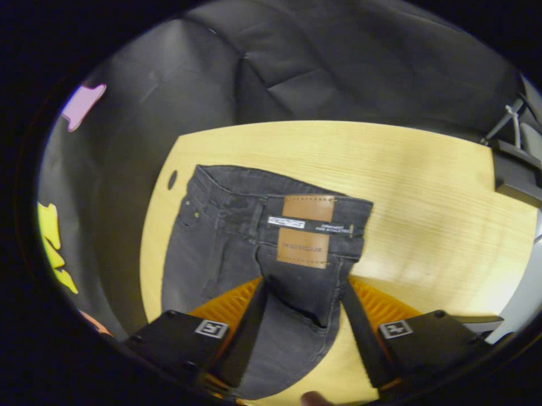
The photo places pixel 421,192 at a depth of 107 millimeters.
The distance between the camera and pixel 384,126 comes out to 139 millimeters.
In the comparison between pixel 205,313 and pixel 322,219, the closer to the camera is pixel 205,313.
